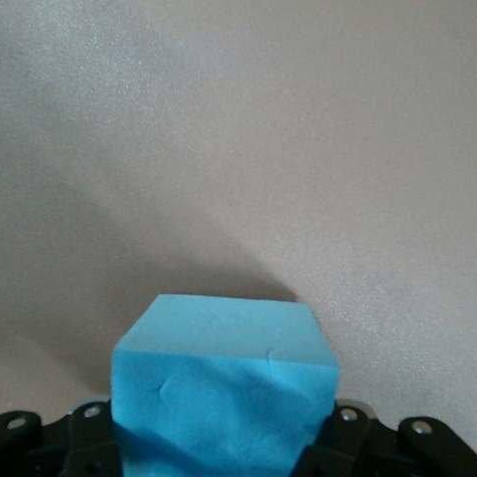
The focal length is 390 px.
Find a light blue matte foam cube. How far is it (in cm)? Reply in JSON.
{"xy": [225, 382], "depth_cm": 10.3}
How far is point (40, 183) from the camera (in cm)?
15.3
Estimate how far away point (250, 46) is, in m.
0.155
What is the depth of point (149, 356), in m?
0.102
